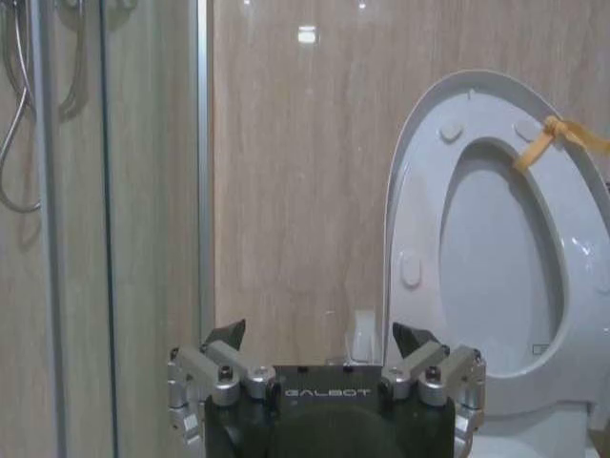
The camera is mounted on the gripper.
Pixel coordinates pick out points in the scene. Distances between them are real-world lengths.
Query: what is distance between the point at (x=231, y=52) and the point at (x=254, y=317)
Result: 53.3 cm.
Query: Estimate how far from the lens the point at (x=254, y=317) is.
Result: 85.6 cm.
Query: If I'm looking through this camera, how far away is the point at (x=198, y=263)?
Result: 81.2 cm.
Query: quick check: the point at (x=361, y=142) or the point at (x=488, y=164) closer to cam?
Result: The point at (x=488, y=164).
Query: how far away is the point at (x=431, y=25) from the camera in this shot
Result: 78.7 cm.
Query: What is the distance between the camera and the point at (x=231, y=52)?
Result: 81.3 cm.
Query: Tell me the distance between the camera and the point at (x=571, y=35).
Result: 78.2 cm.
